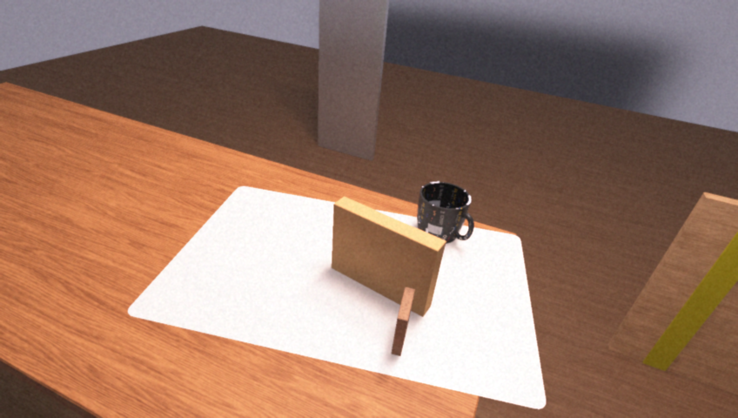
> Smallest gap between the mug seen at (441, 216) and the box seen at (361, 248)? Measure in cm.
13.3
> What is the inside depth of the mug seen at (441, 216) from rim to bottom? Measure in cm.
7.7
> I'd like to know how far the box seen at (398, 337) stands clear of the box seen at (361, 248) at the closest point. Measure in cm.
2.4
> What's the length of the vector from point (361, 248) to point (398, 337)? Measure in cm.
14.5
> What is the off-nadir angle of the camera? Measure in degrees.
55
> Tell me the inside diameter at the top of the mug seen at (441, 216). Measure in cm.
8.5
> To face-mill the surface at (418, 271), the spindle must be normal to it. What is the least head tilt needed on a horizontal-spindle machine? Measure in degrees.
0
